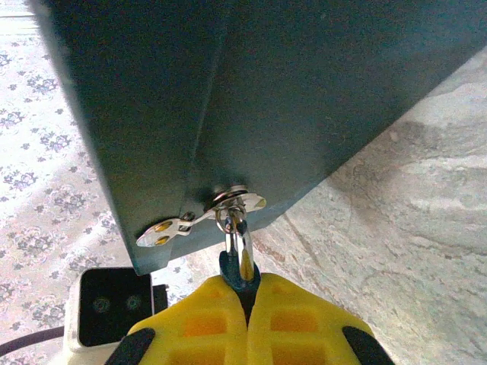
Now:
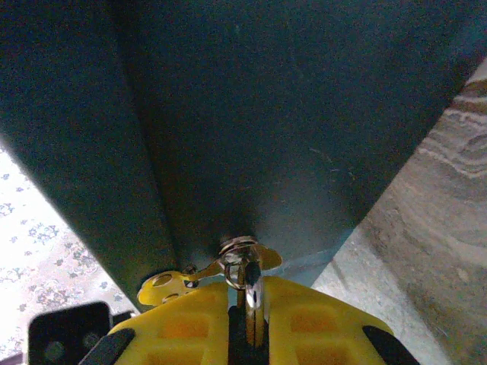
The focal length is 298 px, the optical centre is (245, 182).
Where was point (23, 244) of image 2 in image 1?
out of view
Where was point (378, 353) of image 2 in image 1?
on the gripper
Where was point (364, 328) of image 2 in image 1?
on the gripper
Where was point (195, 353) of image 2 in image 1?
on the gripper
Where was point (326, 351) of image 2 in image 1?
on the gripper
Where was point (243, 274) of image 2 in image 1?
on the gripper
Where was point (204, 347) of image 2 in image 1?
on the gripper
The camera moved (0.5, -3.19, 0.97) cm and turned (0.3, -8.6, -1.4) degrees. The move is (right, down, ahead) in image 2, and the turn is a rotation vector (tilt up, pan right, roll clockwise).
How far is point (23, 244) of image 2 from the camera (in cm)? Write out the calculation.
In image 1: out of view, so can't triangulate
Depth ≈ 50.4 cm
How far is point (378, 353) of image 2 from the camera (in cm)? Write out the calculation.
In image 1: it moves with the camera, so can't triangulate
Depth ≈ 5.5 cm
